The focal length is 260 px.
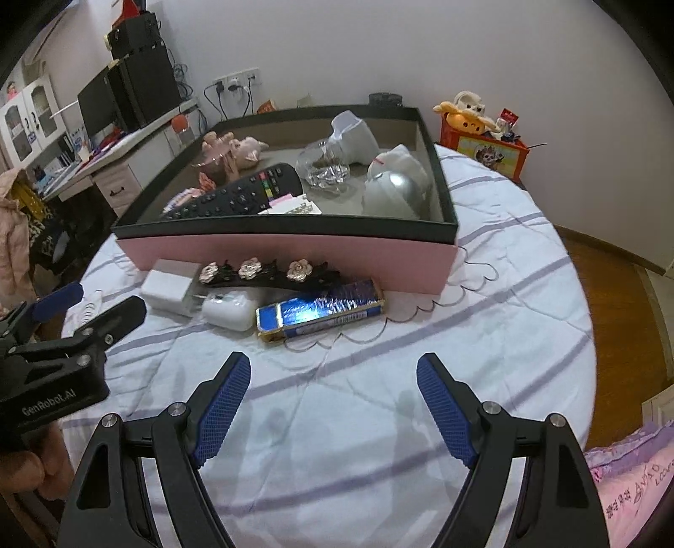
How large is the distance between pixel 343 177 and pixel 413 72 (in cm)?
94.1

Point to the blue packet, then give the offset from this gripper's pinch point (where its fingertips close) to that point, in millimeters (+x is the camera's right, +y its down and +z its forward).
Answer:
(320, 310), offset (-8, -24, 25)

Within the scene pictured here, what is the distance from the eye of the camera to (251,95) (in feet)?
2.91

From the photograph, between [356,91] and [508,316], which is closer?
[508,316]

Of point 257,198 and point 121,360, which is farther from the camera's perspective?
point 257,198

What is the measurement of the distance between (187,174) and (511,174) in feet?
3.39

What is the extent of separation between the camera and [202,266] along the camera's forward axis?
0.18 m

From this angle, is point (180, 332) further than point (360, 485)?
Yes

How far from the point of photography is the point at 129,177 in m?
0.70

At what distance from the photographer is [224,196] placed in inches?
8.26

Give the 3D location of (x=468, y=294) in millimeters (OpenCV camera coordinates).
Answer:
(94, 4, 162)

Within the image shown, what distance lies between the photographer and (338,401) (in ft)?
0.43

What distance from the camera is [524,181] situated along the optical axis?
0.95 metres

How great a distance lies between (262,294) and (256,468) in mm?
109

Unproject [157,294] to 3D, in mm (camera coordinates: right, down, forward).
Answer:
(-134, 4, 166)

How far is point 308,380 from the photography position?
141 millimetres

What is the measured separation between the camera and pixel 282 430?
0.12 metres
